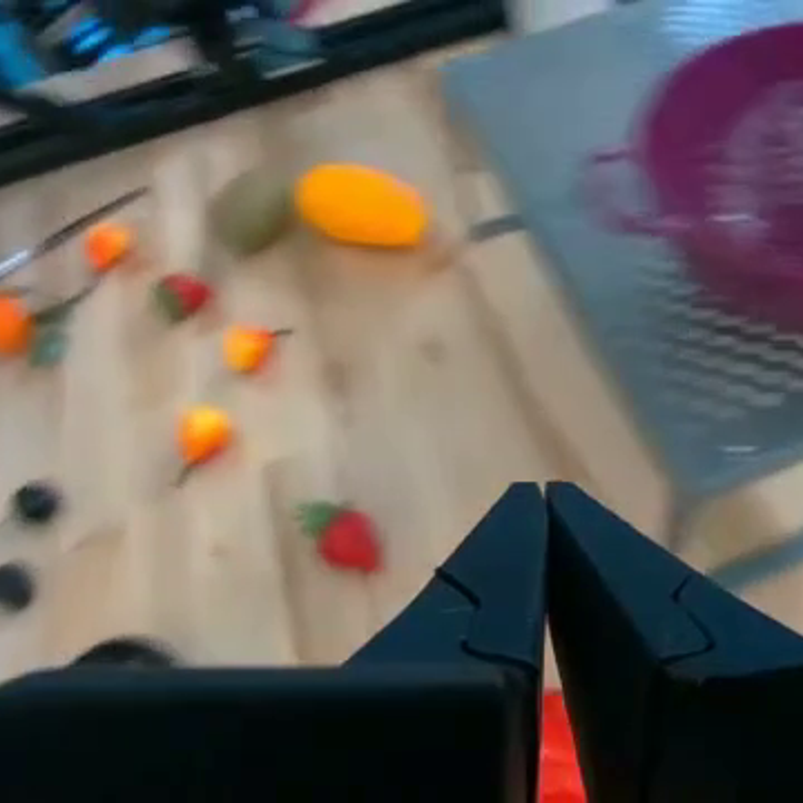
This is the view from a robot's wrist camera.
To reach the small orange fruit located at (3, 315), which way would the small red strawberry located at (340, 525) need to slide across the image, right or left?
left
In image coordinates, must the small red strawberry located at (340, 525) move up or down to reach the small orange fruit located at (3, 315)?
up
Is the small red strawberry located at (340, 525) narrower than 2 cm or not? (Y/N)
N
